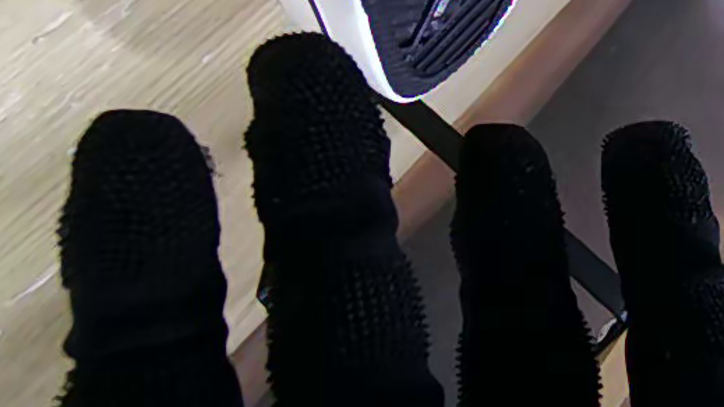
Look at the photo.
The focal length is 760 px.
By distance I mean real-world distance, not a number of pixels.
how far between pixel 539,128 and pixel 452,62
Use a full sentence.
Pixel 539,128 and pixel 452,62 sit about 30.8cm from each other.
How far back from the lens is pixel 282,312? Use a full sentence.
From the lens, pixel 282,312 is about 9.6cm away.
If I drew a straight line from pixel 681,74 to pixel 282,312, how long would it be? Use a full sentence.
Between pixel 681,74 and pixel 282,312, the distance is 46.8cm.
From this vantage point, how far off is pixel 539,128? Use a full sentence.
The image puts pixel 539,128 at a depth of 50.8cm.
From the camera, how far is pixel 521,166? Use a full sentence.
Pixel 521,166 sits 11.4cm from the camera.
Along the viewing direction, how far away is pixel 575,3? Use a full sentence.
Pixel 575,3 has a depth from the camera of 49.8cm.
